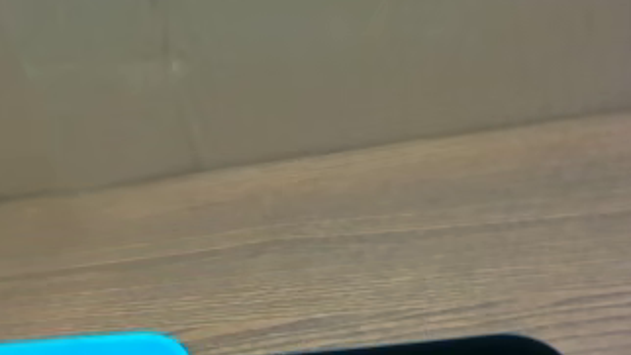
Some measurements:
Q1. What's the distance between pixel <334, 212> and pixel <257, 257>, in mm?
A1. 80 millimeters

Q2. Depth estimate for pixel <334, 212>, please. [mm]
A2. 531 millimeters

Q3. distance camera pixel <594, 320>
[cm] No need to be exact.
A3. 37 centimeters

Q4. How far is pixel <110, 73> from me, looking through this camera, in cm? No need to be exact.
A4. 61 centimeters

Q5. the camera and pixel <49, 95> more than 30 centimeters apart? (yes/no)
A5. yes

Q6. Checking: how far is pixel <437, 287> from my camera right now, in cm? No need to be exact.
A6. 42 centimeters

